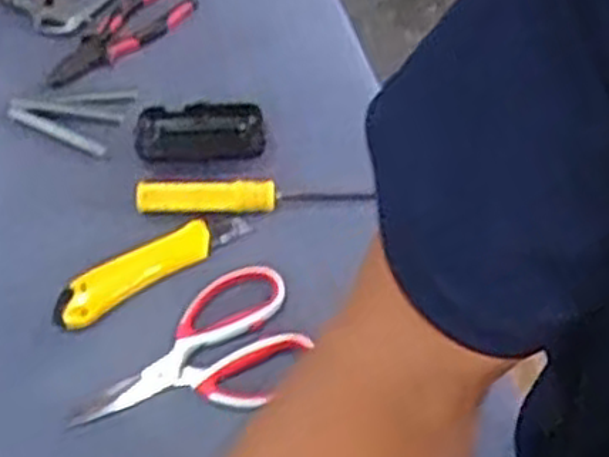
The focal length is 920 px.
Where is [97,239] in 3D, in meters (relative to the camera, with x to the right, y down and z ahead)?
(-0.169, 0.009, 0.753)

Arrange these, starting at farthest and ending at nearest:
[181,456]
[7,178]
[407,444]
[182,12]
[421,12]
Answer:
[421,12] > [182,12] > [7,178] > [181,456] > [407,444]

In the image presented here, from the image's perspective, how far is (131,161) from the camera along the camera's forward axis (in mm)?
786

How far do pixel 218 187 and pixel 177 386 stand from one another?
0.17 metres

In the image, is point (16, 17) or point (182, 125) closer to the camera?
point (182, 125)

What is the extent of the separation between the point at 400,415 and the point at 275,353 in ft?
1.29

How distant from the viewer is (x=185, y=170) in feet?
2.56

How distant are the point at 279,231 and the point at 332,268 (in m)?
0.06

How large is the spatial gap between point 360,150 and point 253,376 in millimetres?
217

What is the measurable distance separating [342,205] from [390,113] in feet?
1.31

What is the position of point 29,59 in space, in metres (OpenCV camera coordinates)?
(-0.255, -0.157, 0.855)

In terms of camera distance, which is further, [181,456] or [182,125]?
[182,125]

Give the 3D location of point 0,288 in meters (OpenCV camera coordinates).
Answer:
(-0.240, 0.047, 0.730)

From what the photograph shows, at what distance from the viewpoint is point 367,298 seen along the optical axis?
0.34 metres

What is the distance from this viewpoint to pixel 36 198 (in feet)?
2.52

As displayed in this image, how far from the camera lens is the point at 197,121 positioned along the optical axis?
31.73 inches

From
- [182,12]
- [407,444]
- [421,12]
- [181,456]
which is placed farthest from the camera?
[421,12]

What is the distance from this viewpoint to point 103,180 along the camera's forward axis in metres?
0.78

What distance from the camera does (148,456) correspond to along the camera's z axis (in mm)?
687

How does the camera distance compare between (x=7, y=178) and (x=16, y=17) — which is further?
(x=16, y=17)

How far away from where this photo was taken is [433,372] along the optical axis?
32.4 centimetres

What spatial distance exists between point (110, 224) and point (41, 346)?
0.11m

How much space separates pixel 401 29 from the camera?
1884 millimetres
